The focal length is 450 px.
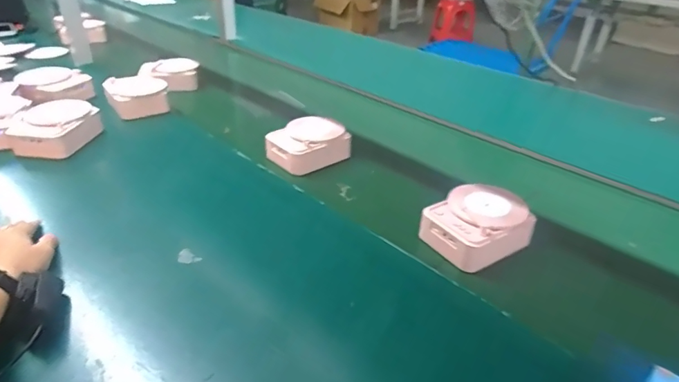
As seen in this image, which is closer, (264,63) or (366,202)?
(366,202)

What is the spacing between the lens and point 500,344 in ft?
1.54

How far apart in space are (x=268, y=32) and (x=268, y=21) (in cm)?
3.8

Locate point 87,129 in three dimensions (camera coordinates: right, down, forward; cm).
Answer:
(-44.6, -10.9, 79.2)

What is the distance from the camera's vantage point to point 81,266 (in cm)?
53.1

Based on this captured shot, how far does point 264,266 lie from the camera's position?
0.54 m

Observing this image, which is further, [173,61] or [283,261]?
[173,61]

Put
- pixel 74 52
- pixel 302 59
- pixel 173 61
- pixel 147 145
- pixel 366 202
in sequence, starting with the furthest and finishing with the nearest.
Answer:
pixel 302 59
pixel 74 52
pixel 173 61
pixel 147 145
pixel 366 202

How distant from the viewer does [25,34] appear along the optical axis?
1421 mm

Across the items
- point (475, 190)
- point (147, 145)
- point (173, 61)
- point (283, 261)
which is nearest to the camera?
point (283, 261)

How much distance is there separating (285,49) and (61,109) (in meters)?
0.98

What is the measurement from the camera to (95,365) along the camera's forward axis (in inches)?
16.27

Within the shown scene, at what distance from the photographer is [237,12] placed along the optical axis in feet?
5.19

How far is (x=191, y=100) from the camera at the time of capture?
3.157 feet

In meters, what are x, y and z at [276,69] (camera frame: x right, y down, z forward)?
(-0.209, -0.402, 1.483)

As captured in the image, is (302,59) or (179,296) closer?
(179,296)

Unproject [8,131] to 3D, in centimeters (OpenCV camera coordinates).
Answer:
(-55.0, -9.8, 74.5)

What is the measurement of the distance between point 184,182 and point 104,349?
308mm

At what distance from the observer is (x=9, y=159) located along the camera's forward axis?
749 millimetres

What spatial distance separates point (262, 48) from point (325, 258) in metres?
1.27

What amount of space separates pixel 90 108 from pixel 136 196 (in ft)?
0.86

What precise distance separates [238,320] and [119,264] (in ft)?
0.59

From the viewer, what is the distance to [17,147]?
29.51 inches
